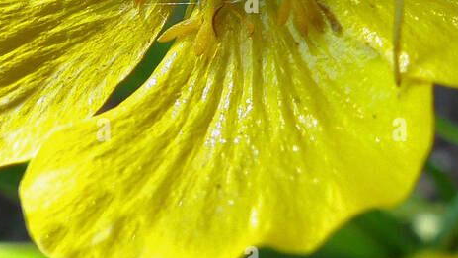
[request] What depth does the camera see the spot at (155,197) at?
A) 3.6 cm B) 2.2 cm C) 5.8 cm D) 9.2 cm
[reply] C)
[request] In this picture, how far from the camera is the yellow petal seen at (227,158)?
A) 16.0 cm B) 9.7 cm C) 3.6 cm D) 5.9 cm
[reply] D)
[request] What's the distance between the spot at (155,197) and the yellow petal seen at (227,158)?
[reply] 0.3 cm.
